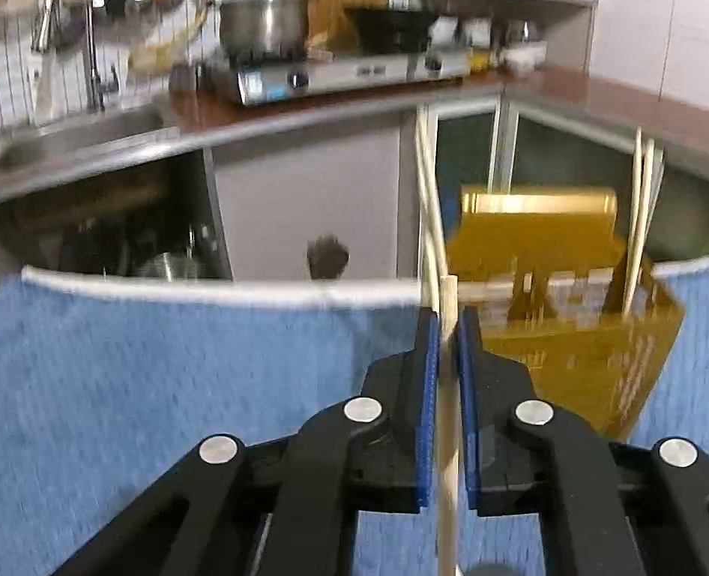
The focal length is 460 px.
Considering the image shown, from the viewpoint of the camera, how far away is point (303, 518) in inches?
2.25

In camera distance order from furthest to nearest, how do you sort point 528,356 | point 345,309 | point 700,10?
point 700,10
point 345,309
point 528,356

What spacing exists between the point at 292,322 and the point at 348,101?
0.760m

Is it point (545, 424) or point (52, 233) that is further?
point (52, 233)

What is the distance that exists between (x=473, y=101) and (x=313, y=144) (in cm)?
48.1

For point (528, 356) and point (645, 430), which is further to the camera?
point (645, 430)

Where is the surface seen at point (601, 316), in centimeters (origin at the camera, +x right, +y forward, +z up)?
(17.3, 29.6, -2.5)

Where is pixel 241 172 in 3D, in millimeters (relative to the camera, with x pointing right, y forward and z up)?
(-261, 1008, 249)

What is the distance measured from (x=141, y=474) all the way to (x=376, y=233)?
113.3cm

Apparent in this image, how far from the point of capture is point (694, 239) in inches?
36.36

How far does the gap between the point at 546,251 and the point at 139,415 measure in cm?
32.0

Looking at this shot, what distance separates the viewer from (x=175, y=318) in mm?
420

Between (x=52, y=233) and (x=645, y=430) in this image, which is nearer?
(x=645, y=430)

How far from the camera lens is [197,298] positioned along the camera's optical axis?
17.36 inches

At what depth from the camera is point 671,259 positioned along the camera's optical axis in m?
0.994

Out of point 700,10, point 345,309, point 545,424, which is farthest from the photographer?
point 700,10

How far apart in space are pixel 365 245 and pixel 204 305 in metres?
0.947

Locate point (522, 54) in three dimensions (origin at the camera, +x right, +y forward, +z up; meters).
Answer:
(0.589, 1.440, 0.840)

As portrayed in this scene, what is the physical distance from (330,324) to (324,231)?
0.849 meters

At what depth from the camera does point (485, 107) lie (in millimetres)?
1228

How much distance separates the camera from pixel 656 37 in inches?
46.12

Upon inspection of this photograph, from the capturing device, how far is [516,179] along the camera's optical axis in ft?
4.440

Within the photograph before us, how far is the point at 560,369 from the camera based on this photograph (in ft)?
0.759
